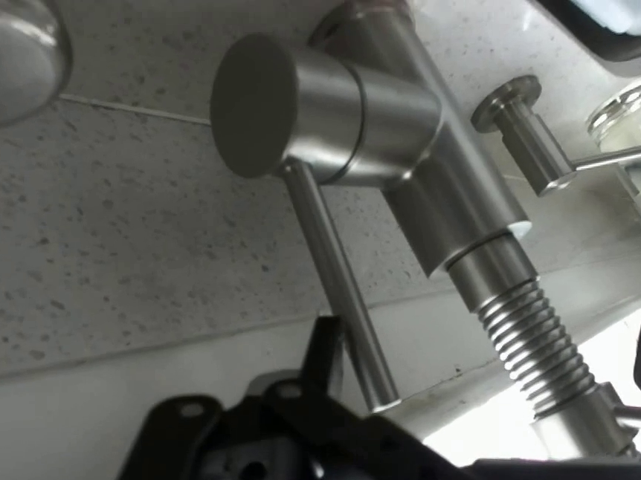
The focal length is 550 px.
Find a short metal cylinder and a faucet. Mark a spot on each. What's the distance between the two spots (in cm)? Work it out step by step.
Short metal cylinder: at (285, 91), depth: about 16.3 cm
Faucet: at (335, 110), depth: about 17.3 cm
Difference across the image: about 1.4 cm
Depth difference = 17.3 - 16.3 = 1.0 cm
Total distance = sqrt(difference across the image^2 + depth difference^2) = sqrt(1.4^2 + 1.0^2) = 1.7 cm
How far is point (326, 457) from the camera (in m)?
0.093
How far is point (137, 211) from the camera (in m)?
0.199
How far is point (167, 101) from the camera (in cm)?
23.0
